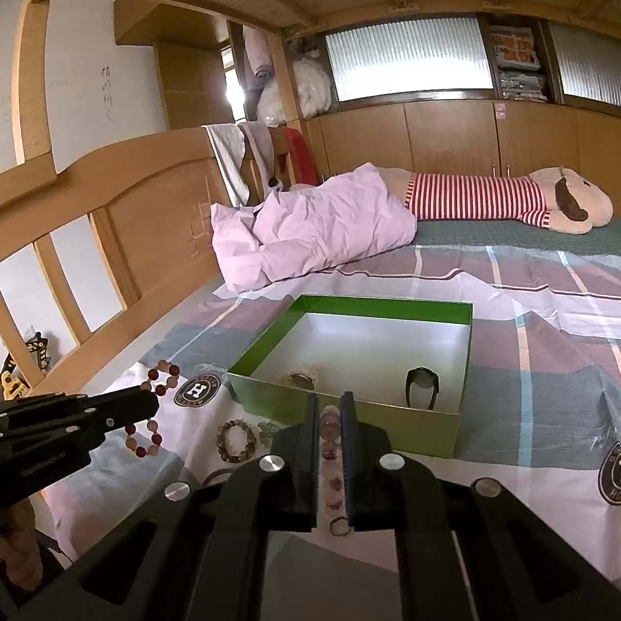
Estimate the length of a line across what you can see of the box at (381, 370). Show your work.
Real size ≈ 29.4 cm
Edge pixels: (244, 352), (464, 381)
Size in pixels = sqrt((464 - 244)^2 + (381 - 352)^2) = 222 px
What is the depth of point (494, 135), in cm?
97.8
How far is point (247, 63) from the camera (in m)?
1.084
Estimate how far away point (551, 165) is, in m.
0.936
